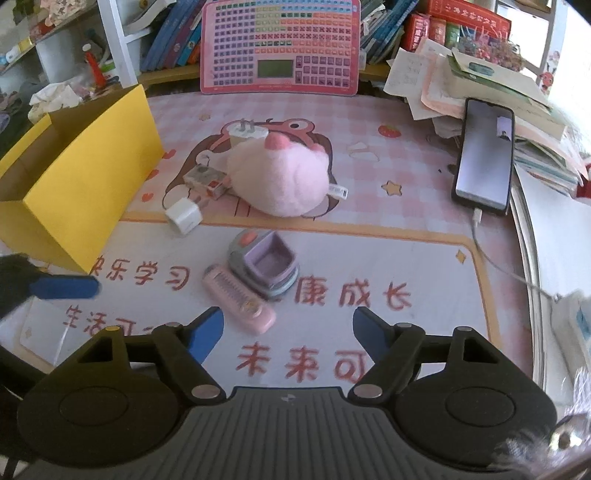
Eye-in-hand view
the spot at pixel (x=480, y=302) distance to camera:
21.0 centimeters.
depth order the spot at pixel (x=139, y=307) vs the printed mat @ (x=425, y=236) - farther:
The printed mat @ (x=425, y=236).
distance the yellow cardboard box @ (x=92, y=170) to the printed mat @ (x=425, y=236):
35.7 centimeters.
